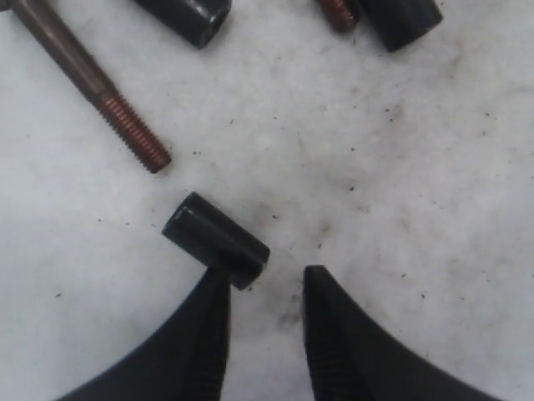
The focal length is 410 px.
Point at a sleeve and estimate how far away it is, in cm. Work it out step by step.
Location: (215, 239)
Opposite edges: (176, 211), (260, 272)
Size in the image = sqrt((260 - 176)^2 + (272 - 211)^2) = 104 px
True size: about 3.4 cm
Distance = focal length * true size / size in the image = 410 * 3.4 / 104 = 13.4 cm
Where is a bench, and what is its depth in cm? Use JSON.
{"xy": [401, 168], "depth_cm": 14.2}
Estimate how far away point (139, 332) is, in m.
0.154
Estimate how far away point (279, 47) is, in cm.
13.1
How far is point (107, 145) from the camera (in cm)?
13.7
